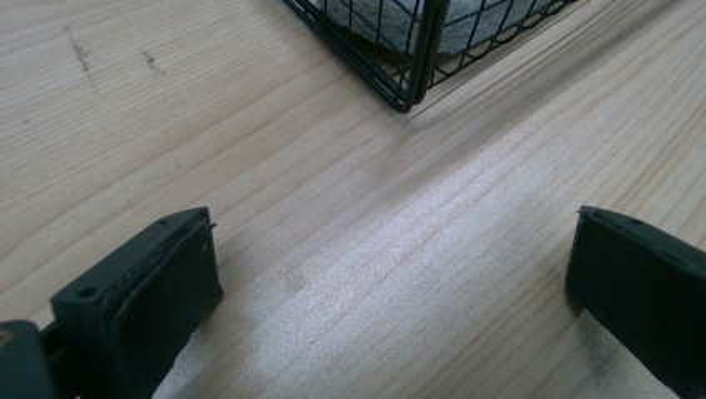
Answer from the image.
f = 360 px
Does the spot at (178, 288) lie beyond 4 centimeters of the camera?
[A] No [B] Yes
B

